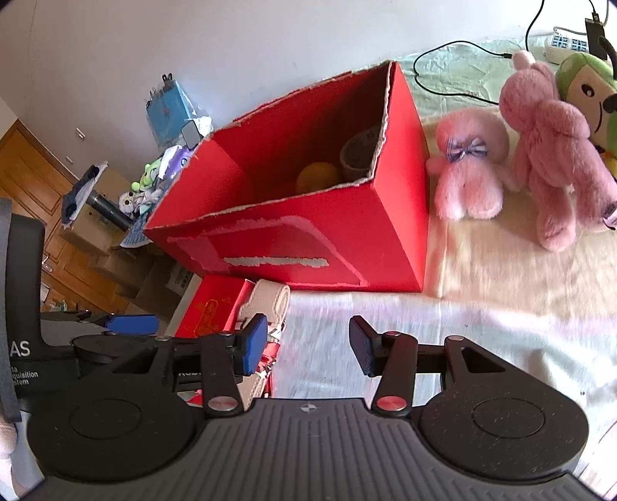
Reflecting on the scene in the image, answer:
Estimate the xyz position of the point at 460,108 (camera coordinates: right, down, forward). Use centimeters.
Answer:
(22.0, -20.6, 34.0)

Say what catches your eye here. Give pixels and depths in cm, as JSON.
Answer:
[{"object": "soft cloth bed cover", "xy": [482, 327], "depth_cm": 18.5}]

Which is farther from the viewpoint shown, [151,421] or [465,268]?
[465,268]

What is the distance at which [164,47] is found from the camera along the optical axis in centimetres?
67.4

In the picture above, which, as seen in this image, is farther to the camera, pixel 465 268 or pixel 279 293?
pixel 279 293

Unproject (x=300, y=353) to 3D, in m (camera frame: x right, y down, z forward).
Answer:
(-0.009, 0.097, 0.258)

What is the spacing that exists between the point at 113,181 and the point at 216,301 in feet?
3.835

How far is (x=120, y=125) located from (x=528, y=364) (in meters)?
1.577

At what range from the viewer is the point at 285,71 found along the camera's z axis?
0.684 meters

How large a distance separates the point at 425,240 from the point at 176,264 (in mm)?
1365

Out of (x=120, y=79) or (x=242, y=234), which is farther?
(x=120, y=79)

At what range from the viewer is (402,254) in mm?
194

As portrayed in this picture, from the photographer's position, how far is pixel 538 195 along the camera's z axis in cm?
18.4

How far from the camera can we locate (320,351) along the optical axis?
248 mm

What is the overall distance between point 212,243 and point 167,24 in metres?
0.837

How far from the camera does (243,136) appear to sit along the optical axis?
15.06 inches

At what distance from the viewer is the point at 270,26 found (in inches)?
22.37

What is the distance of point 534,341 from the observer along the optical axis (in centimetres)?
15.4
